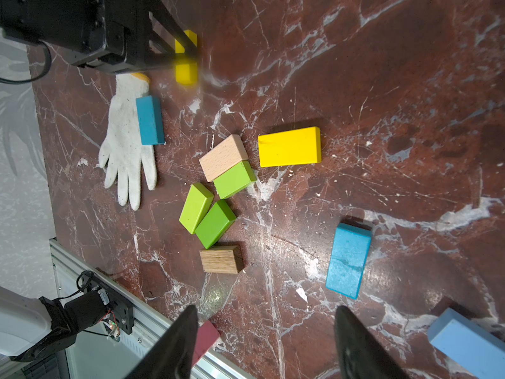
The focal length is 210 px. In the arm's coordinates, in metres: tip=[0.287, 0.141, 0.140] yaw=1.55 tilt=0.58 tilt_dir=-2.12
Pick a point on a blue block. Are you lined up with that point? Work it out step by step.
Blue block: at (353, 239)
Going straight down, the gripper lands at: (334, 224)
Gap right in the image ≈ 0.020 m
Gap up in the image ≈ -0.006 m
Image right, in the arm's axes = (cos(yaw), sin(yaw)) = (cos(1.55), sin(1.55)) = (0.021, 1.000)
Image up, in the arm's axes = (-sin(yaw), cos(yaw)) = (-1.000, 0.021)
Move = gap right × image right + gap up × image up = 0.020 × (0.021, 1.000) + (-0.006) × (-1.000, 0.021) = (0.006, 0.020) m
New position = tip + move = (0.287, 0.141) + (0.006, 0.020) = (0.293, 0.161) m
Distance to move = √(0.006² + 0.020²) = 0.021 m
Lined up (within 0.02 m)? 0.021 ≥ 0.02, so no
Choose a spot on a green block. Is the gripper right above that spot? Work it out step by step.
Green block: at (220, 217)
Going straight down, the gripper lands at: (334, 224)
Gap right in the image ≈ -0.132 m
Gap up in the image ≈ -0.011 m, after correcting for the viewing angle (in raw pixels, the point is above the landing spot)
Image right, in the arm's axes = (cos(yaw), sin(yaw)) = (cos(1.55), sin(1.55)) = (0.021, 1.000)
Image up, in the arm's axes = (-sin(yaw), cos(yaw)) = (-1.000, 0.021)
Move = gap right × image right + gap up × image up = -0.132 × (0.021, 1.000) + (-0.011) × (-1.000, 0.021) = (0.008, -0.132) m
New position = tip + move = (0.287, 0.141) + (0.008, -0.132) = (0.295, 0.009) m
Distance to move = √(0.008² + (-0.132)²) = 0.132 m
Lined up (within 0.02 m)? 0.132 ≥ 0.02, so no
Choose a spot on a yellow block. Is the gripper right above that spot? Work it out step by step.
Yellow block: at (289, 147)
Going straight down, the gripper lands at: (334, 224)
Gap right in the image ≈ -0.042 m
Gap up in the image ≈ 0.068 m
Image right, in the arm's axes = (cos(yaw), sin(yaw)) = (cos(1.55), sin(1.55)) = (0.021, 1.000)
Image up, in the arm's axes = (-sin(yaw), cos(yaw)) = (-1.000, 0.021)
Move = gap right × image right + gap up × image up = -0.042 × (0.021, 1.000) + 0.068 × (-1.000, 0.021) = (-0.069, -0.041) m
New position = tip + move = (0.287, 0.141) + (-0.069, -0.041) = (0.218, 0.100) m
Distance to move = √((-0.069)² + (-0.041)²) = 0.080 m
Lined up (within 0.02 m)? 0.080 ≥ 0.02, so no
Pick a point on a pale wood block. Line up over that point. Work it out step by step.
Pale wood block: at (228, 152)
Going straight down, the gripper lands at: (334, 224)
Gap right in the image ≈ -0.116 m
Gap up in the image ≈ 0.063 m
Image right, in the arm's axes = (cos(yaw), sin(yaw)) = (cos(1.55), sin(1.55)) = (0.021, 1.000)
Image up, in the arm's axes = (-sin(yaw), cos(yaw)) = (-1.000, 0.021)
Move = gap right × image right + gap up × image up = -0.116 × (0.021, 1.000) + 0.063 × (-1.000, 0.021) = (-0.065, -0.115) m
New position = tip + move = (0.287, 0.141) + (-0.065, -0.115) = (0.222, 0.026) m
Distance to move = √((-0.065)² + (-0.115)²) = 0.132 m
Lined up to begin with (within 0.02 m)? 0.132 ≥ 0.02, so no
